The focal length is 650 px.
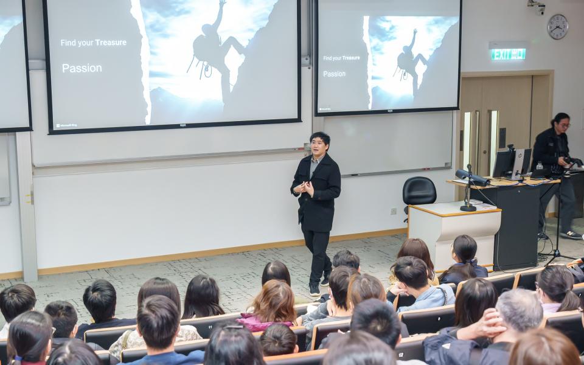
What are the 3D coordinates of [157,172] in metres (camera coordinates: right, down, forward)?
(-1.53, -0.11, 7.36)

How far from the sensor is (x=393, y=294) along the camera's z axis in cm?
425

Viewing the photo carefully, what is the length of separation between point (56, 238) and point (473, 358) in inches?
211

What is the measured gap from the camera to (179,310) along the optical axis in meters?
3.23

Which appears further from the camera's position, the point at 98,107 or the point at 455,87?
the point at 455,87

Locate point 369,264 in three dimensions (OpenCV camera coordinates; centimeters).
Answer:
(87, 92, 731)

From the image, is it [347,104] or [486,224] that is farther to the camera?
[347,104]

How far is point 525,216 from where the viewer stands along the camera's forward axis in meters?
7.05

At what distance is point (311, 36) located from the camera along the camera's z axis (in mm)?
7859

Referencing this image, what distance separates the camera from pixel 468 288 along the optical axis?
327 cm

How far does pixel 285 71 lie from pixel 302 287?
8.83ft

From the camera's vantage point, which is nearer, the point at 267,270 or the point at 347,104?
the point at 267,270

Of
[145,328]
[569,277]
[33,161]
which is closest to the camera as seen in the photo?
[145,328]

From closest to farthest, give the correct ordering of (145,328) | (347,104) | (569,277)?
1. (145,328)
2. (569,277)
3. (347,104)

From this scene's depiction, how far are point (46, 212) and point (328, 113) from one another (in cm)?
344

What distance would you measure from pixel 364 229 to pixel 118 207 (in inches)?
126

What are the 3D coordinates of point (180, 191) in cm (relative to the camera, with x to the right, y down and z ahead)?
(-129, 10, 750)

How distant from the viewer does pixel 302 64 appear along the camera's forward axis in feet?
25.9

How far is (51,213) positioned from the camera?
6906 millimetres

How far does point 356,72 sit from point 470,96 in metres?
2.01

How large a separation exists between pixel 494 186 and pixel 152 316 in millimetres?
4856

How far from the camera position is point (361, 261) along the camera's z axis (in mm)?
7395

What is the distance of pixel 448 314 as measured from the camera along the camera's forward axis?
363 centimetres
